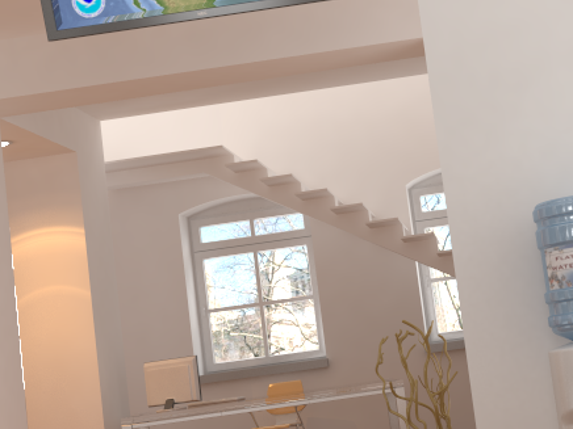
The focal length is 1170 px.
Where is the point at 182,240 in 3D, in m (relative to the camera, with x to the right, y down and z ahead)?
(-1.03, 0.26, 11.88)

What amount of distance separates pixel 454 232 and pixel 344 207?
5.50 meters

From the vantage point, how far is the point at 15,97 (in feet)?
26.5

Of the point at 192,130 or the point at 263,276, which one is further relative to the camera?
the point at 263,276

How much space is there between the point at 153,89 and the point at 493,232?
3872 mm

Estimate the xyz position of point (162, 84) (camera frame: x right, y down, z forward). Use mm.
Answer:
(-838, -891, 8143)

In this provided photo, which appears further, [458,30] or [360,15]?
[360,15]

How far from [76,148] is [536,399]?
6104mm

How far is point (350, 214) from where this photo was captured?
1089cm

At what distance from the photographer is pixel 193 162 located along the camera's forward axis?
11.2 m

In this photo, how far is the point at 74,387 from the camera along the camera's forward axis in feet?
32.5

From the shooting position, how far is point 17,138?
9.34 meters

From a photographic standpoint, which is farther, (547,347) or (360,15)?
(360,15)

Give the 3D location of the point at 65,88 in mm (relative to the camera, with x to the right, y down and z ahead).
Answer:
(-1457, -840, 8005)

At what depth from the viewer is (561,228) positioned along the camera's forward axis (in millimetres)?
4508

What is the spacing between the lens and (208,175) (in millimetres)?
11345

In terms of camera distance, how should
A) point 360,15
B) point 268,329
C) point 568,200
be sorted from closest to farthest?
point 568,200
point 360,15
point 268,329

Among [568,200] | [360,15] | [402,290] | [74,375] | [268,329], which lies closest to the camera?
[568,200]

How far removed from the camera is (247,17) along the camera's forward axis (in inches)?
309

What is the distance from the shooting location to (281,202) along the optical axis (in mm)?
11022

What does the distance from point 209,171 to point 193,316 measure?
1.63m

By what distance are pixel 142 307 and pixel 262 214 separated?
59.3 inches

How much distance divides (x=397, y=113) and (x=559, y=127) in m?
6.66
